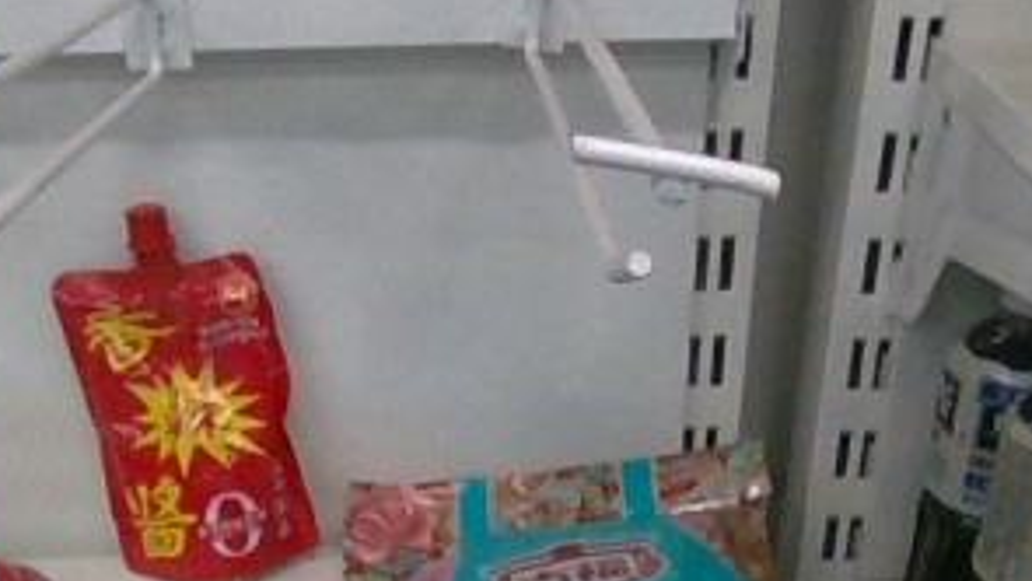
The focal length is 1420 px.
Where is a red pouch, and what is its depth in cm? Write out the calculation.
Pixel: (169, 341)
Edges: (135, 207), (238, 578)
Apparent size = √((238 − 135)² + (578 − 207)²) = 385 px
Real size ≈ 17.8 cm
Distance = focal length × real size ÷ apparent size = 1420 × 17.8 ÷ 385 = 65.7 cm
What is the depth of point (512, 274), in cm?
64.1
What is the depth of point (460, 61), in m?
0.587
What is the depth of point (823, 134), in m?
0.643
